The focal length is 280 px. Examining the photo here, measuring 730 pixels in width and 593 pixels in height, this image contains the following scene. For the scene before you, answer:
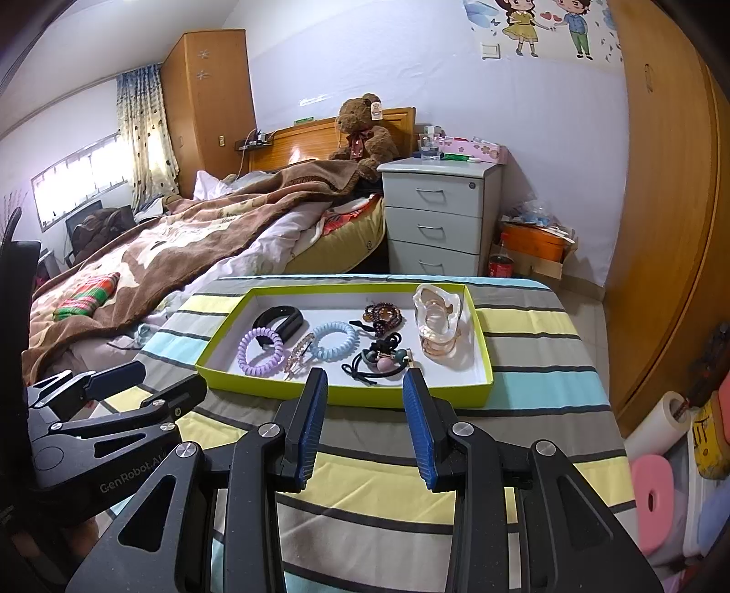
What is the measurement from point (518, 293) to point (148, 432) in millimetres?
405

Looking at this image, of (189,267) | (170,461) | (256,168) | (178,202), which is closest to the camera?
(170,461)

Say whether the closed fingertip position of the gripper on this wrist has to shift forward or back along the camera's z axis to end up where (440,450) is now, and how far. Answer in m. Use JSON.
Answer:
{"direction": "back", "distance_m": 0.058}

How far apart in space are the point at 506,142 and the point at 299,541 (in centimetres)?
144.9

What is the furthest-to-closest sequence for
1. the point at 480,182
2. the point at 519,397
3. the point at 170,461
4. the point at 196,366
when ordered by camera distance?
the point at 480,182, the point at 196,366, the point at 519,397, the point at 170,461

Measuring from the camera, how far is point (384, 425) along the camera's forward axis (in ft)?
0.706

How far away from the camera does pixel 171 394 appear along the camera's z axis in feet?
0.406

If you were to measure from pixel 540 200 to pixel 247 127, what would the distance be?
7.107 feet

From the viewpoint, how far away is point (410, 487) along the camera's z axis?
168 millimetres

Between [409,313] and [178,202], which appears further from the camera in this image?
[178,202]

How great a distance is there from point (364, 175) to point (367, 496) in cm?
110.3

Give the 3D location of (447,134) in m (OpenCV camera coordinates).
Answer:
(0.419, -0.851, 1.155)

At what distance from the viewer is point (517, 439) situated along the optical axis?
0.183 m

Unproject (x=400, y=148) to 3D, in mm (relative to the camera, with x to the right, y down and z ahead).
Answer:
(181, -768, 1199)

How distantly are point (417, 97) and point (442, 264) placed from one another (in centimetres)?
91.7

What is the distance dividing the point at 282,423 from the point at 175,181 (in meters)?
2.924

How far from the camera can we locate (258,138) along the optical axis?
5.637 feet

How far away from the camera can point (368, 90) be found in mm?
1255

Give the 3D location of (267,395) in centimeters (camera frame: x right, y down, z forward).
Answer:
(-8.9, 8.3, 24.3)

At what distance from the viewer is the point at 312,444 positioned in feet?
0.269

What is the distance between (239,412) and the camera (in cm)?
23.5

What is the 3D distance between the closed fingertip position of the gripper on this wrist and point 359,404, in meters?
0.109

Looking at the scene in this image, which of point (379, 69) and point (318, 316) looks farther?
point (379, 69)

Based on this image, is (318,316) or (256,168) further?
(256,168)

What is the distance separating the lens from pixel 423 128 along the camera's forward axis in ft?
3.890

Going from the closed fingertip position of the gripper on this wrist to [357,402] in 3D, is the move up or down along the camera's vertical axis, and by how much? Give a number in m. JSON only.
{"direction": "down", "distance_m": 0.044}

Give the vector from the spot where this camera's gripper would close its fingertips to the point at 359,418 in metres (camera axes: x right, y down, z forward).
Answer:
(-0.004, 0.058, 0.094)
